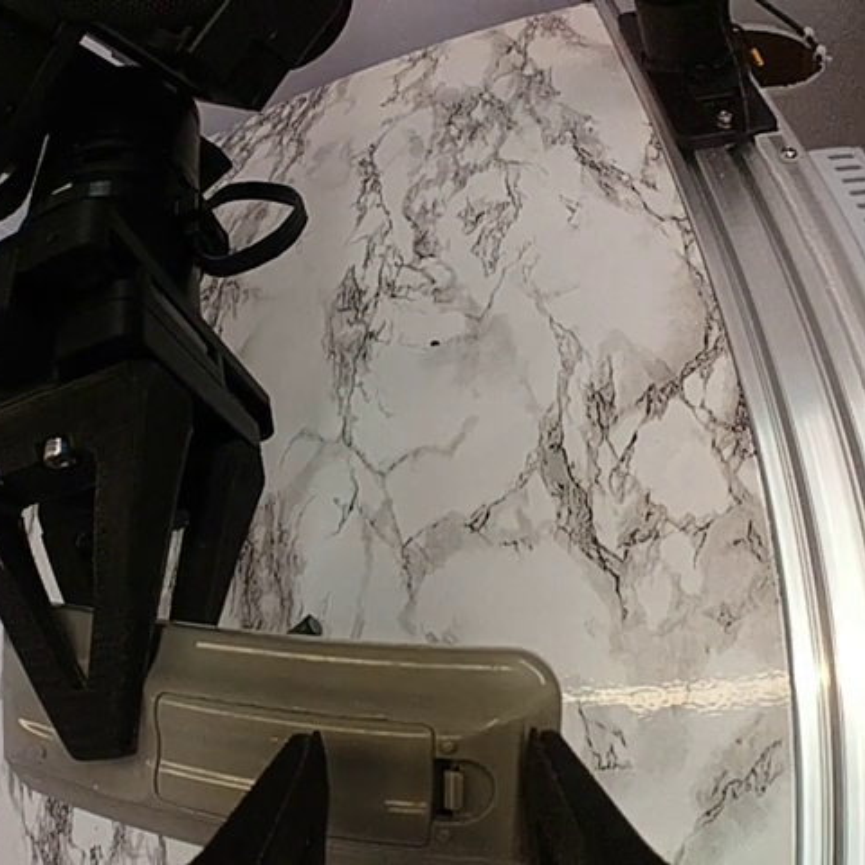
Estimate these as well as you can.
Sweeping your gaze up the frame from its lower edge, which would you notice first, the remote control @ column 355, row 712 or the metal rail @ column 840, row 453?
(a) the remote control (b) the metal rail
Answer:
a
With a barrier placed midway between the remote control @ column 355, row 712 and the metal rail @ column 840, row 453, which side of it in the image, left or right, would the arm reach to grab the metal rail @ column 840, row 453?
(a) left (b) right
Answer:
b
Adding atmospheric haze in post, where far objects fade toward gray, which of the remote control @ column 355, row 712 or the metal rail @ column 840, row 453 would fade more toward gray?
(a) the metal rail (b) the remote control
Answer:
a
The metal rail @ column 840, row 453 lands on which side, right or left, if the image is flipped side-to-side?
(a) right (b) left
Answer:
b
